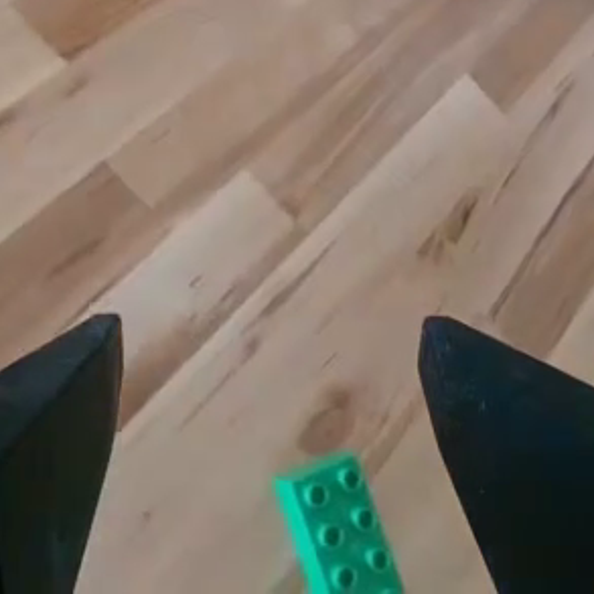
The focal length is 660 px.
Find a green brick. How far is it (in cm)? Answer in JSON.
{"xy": [339, 524], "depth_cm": 25.6}
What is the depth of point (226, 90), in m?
0.317
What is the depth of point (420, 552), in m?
0.285
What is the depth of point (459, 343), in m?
0.095
